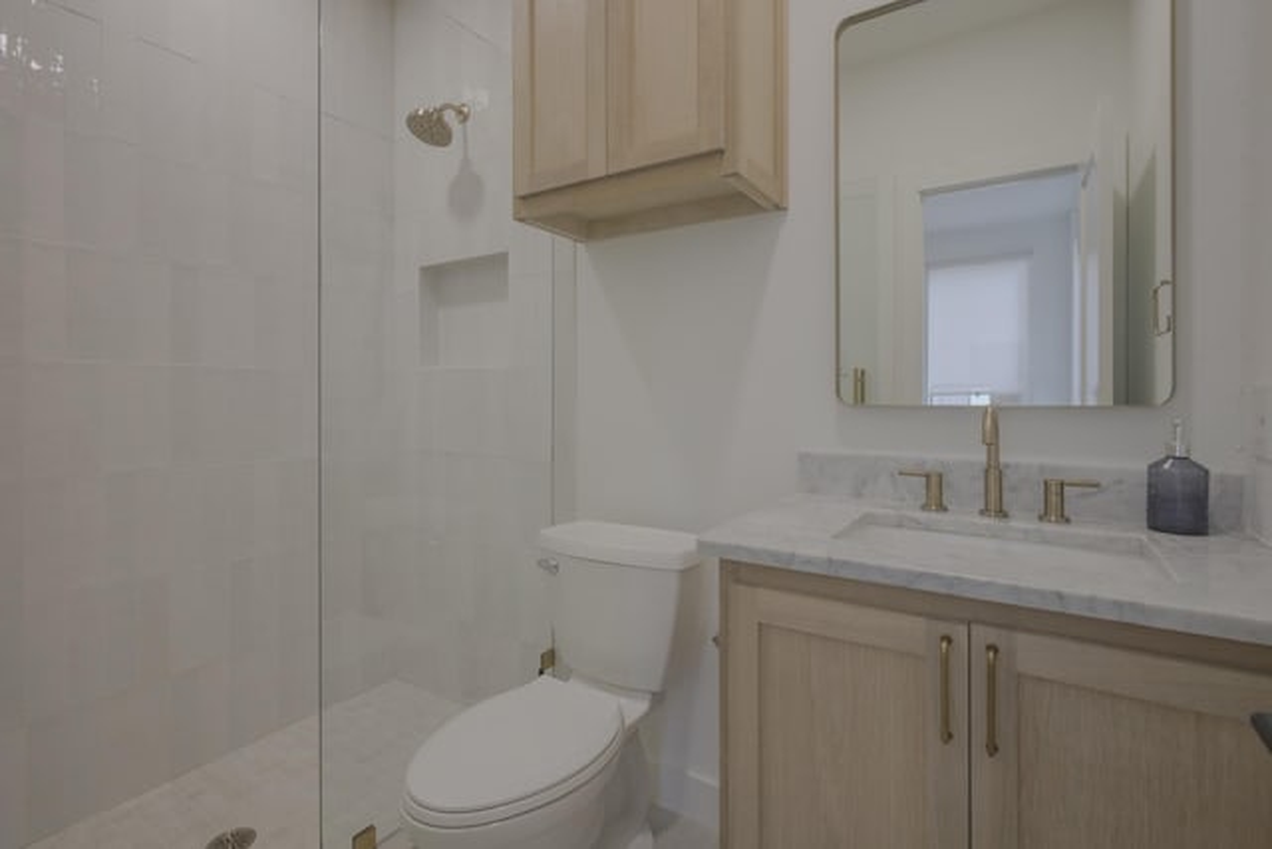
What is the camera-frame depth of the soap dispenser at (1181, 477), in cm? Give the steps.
Edges: (1179, 419), (1179, 535)
True size across the line of sight ≈ 20.7 cm
Size in pixels = 535 - 419 = 116 px
Focal length ≈ 580 px
Depth = focal length × true size / size in pixels = 580 × 20.7 / 116 = 103.5 cm
